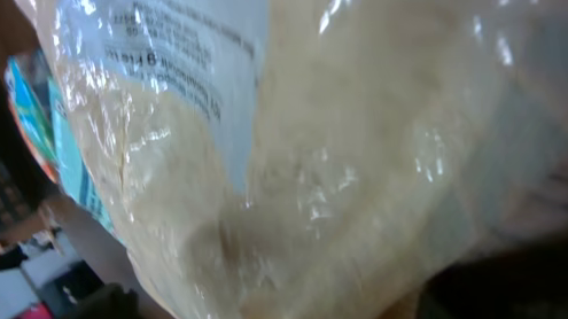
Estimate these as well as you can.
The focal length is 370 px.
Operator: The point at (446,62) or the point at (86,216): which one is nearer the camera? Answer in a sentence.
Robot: Of the point at (86,216) and the point at (446,62), the one nearer the lens is the point at (446,62).
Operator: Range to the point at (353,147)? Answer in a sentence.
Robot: The distance between the lens and the point at (353,147) is 8.4 centimetres.
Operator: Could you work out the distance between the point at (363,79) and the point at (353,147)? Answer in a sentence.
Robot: Going straight from the point at (363,79) to the point at (353,147) covers 1.5 centimetres.
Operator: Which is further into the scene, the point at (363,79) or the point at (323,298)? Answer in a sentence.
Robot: Ranking the point at (363,79) and the point at (323,298) by depth, the farther comes out as the point at (323,298).
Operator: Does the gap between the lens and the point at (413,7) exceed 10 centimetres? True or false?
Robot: False.
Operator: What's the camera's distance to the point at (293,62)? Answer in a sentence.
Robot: The camera sees the point at (293,62) at a depth of 8.3 centimetres.
